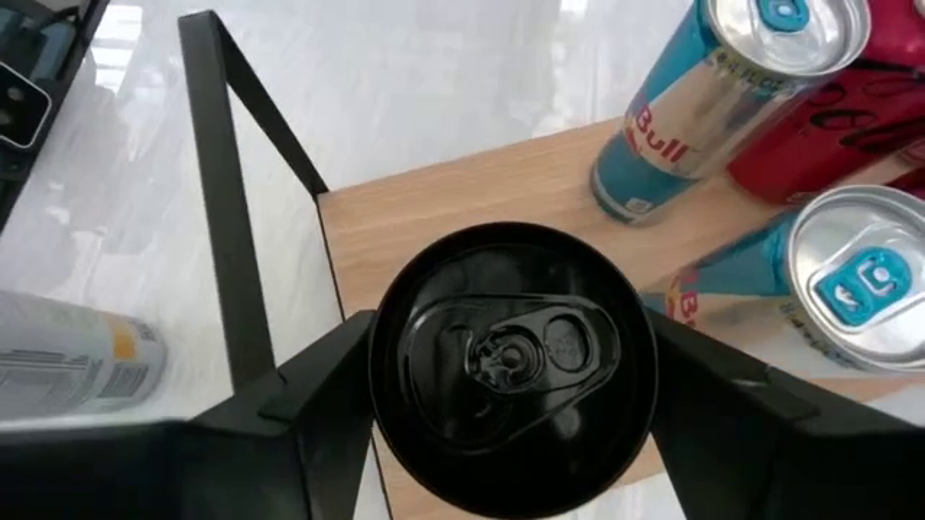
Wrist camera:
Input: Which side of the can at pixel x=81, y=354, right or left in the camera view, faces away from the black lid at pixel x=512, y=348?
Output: Left
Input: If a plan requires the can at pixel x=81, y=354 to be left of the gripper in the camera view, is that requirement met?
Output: Yes
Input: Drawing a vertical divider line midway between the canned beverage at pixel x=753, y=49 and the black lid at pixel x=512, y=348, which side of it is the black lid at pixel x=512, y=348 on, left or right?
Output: Left
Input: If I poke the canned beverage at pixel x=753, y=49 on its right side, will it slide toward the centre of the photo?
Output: Yes
